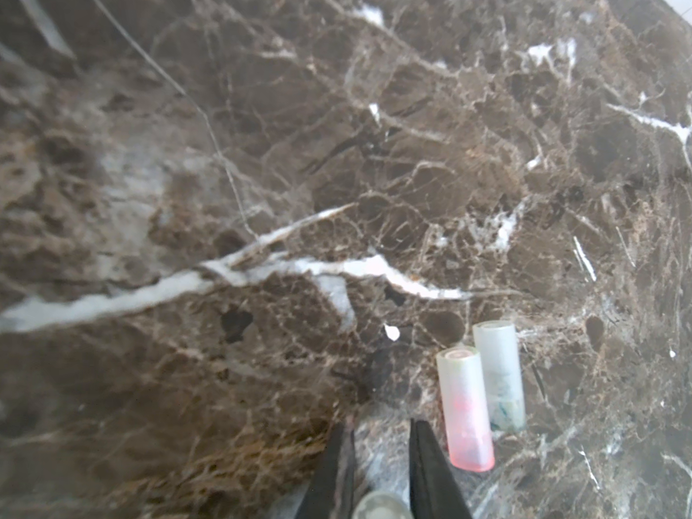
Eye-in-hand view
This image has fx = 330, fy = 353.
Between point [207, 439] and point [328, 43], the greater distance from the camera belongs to point [328, 43].
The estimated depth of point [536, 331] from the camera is 13.9 cm.
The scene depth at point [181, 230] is 9.0 cm.
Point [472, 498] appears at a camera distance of 12.0 cm.
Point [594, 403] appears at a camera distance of 15.2 cm.
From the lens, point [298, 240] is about 10.2 cm away.
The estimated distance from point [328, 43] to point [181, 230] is 7.4 cm.
